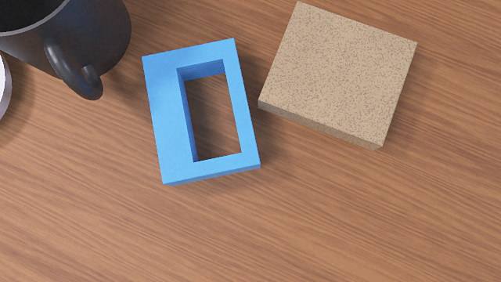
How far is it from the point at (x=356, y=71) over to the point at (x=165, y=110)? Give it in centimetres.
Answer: 13.7 cm.
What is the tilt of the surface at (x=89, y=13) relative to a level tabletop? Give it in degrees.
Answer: 87 deg.
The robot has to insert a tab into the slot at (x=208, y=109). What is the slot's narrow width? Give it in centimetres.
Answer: 3.4 cm.
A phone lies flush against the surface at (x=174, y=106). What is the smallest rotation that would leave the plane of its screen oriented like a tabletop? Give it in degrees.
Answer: 0 deg.
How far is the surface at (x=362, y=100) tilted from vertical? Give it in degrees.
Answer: 90 deg.
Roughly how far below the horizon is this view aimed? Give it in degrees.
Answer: 80 deg.
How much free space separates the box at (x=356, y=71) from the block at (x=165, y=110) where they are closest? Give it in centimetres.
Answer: 0.8 cm.
